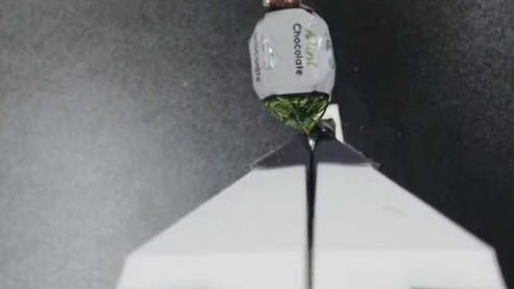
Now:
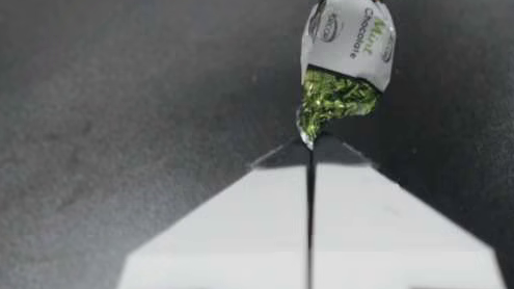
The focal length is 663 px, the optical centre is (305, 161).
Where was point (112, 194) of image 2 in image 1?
[28, 100]
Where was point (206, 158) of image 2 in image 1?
[130, 64]
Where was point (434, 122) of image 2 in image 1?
[378, 36]
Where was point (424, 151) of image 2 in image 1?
[365, 69]
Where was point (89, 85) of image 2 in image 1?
out of view
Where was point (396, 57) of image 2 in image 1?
out of view
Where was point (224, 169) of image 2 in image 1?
[151, 78]
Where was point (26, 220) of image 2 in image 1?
out of view
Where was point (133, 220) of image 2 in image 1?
[53, 130]
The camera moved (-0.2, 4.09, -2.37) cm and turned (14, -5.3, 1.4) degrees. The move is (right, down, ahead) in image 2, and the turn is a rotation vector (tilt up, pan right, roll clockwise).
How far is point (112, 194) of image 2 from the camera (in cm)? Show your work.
Match in image 1: (28, 100)
Lens distortion: small
With the camera's turn undone = (28, 100) rotated by (-14, 5.3, -1.4) degrees = (96, 268)
Parallax in y = 268 - 194 = 74 px
Pixels from centre = 268 - 161 = 107 px
Depth = (focal length * move down - pixels from centre * move ahead) / parallax = (663 * 4.09 - 107 * (-2.37)) / 74 = (2711.67 - (-253.59)) / 74 = 2965.26 / 74 = 40.1 cm
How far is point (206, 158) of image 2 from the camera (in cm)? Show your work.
Match in image 1: (130, 64)
Lens distortion: small
With the camera's turn undone = (130, 64) rotated by (-14, 5.3, -1.4) degrees = (195, 231)
Parallax in y = 231 - 158 = 73 px
Pixels from centre = 231 - 161 = 70 px
Depth = (focal length * move down - pixels from centre * move ahead) / parallax = (663 * 4.09 - 70 * (-2.37)) / 73 = (2711.67 - (-165.9)) / 73 = 2877.57 / 73 = 39.4 cm
